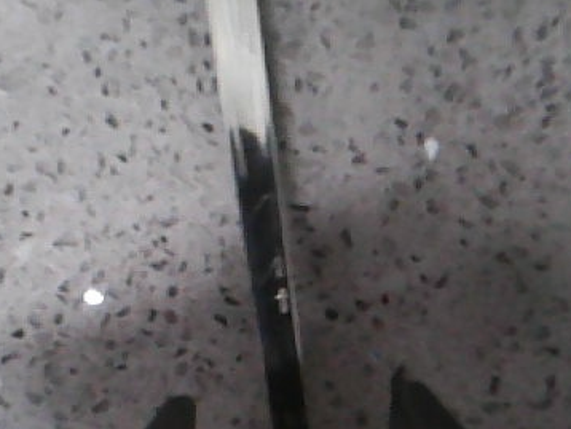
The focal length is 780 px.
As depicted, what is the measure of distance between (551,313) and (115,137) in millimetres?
81

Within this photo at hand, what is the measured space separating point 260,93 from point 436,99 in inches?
1.19

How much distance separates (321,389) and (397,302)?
0.067 ft

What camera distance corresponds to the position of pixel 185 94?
0.135m

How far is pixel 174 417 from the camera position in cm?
10.4

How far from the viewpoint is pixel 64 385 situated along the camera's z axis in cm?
13.5

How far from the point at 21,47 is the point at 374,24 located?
6.0 centimetres

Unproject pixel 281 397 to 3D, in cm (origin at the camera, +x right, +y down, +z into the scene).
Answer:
(-0.1, 3.2, 13.6)

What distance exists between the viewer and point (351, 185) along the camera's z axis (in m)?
0.136

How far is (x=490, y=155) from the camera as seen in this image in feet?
0.448

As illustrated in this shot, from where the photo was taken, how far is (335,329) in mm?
136

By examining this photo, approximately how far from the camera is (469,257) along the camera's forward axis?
13.7 centimetres

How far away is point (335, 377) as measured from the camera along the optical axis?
0.447ft

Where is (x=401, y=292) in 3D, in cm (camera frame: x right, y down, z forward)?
(2.0, 1.4, 13.7)

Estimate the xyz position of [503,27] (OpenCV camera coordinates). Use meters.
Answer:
(0.037, -0.032, 0.136)

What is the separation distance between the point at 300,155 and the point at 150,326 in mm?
39

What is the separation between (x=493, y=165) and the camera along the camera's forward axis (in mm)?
137

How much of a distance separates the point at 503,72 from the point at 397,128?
0.020m
